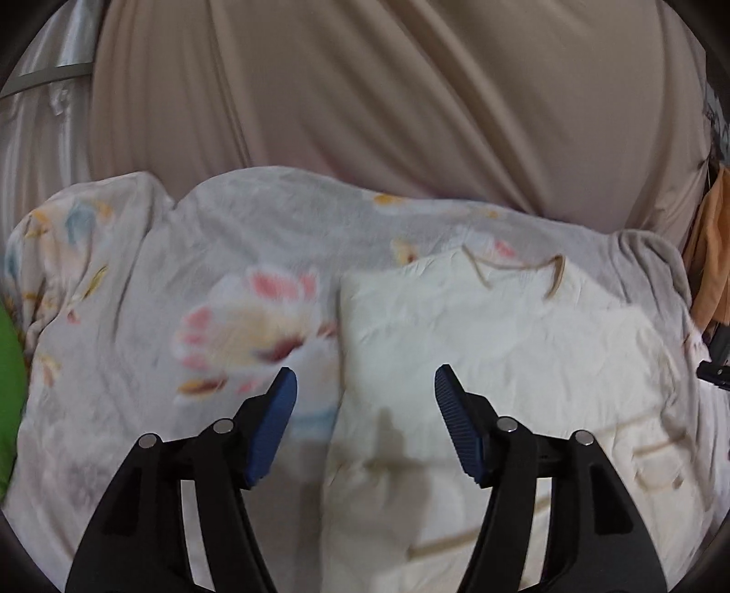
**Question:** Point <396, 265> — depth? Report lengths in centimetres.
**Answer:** 36.2

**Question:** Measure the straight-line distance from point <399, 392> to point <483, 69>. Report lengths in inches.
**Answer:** 18.2

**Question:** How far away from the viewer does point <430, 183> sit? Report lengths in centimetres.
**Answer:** 47.0

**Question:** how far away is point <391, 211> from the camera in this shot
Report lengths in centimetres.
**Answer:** 45.7

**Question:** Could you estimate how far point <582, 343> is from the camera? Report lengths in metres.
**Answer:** 0.260

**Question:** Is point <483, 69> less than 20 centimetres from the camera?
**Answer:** No.

